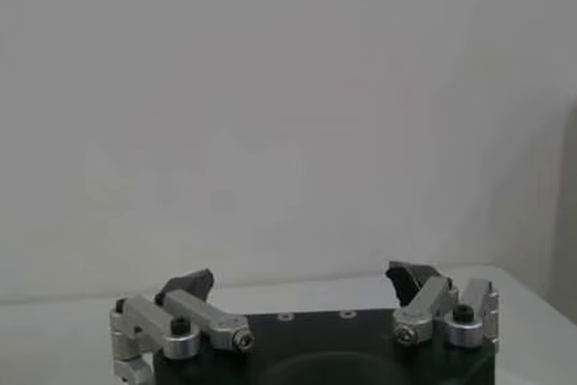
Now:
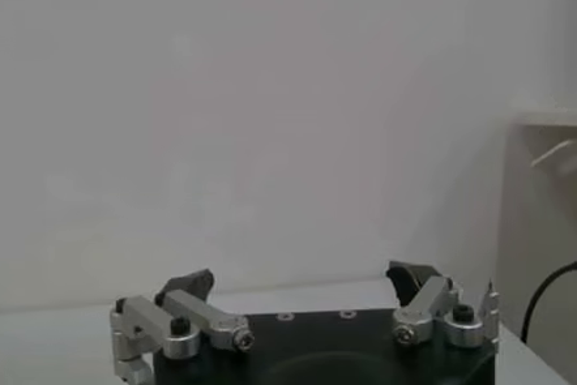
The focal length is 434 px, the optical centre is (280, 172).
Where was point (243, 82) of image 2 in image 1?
[286, 67]
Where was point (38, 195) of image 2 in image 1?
[80, 185]
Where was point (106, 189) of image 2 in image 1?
[147, 179]
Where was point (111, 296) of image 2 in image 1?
[154, 288]
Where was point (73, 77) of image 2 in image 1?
[114, 65]
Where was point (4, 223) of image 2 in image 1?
[48, 214]
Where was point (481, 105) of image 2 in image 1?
[539, 86]
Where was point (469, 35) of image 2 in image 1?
[527, 11]
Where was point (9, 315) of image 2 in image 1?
[54, 305]
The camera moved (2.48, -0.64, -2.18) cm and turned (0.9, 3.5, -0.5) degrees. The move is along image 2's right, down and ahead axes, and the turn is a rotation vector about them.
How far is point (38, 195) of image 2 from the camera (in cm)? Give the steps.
In image 1: (80, 185)
Lens distortion: small
Corrected for the turn = (80, 185) rotated by (-0.9, -3.5, 0.5) degrees = (47, 190)
Parallax in x = 47 - 38 = 9 px, too small to triangulate
Depth ≈ 58.4 cm
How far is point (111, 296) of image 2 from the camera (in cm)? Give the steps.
In image 1: (154, 288)
Lens distortion: small
Corrected for the turn = (154, 288) rotated by (-0.9, -3.5, 0.5) degrees = (123, 297)
Parallax in x = 123 - 111 = 12 px
Pixels from centre = 123 - 280 = -157 px
Depth = (focal length · move right - pixels from centre · move ahead) / parallax = (434 · 2.48 - (-157) · (-2.18)) / 12 = (1076.32 - 342.26) / 12 = 734.06 / 12 = 61.2 cm
